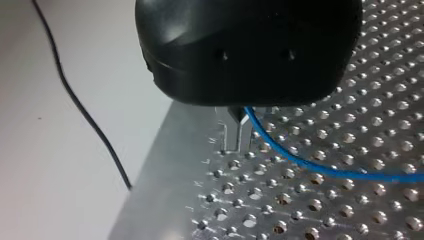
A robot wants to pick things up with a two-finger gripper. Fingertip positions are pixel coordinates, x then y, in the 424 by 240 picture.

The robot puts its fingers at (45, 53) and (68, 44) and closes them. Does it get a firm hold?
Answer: Yes

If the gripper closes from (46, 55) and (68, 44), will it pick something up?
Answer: Yes

